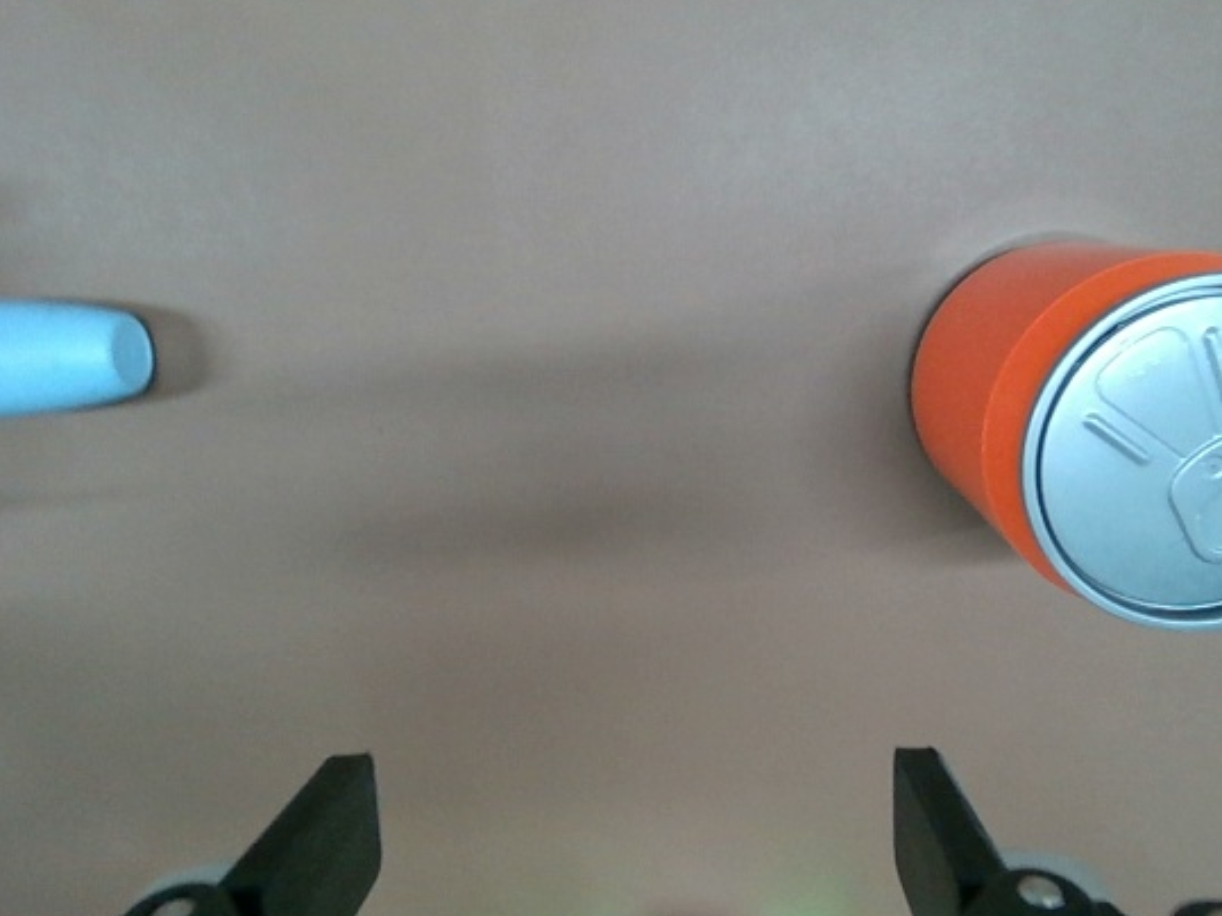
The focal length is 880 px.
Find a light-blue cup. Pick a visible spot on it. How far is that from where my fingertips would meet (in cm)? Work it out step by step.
Where the fingertips would meet: at (637, 762), depth ≈ 16.4 cm
Light-blue cup: at (37, 354), depth ≈ 53.2 cm
Ahead = object depth − fingertip depth = 53.2 − 16.4 = 36.8 cm
Right of the fingertips ≈ -39.2 cm
Down from the fingertips ≈ -11.4 cm
Straight-line distance = √(ahead² + right² + down²) = √(36.8² + (-39.2)² + (-11.4)²) = 55.0 cm
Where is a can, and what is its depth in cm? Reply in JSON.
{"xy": [1170, 422], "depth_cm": 38.8}
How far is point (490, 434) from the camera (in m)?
0.609
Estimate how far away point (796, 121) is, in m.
0.550
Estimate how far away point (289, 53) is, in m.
0.549
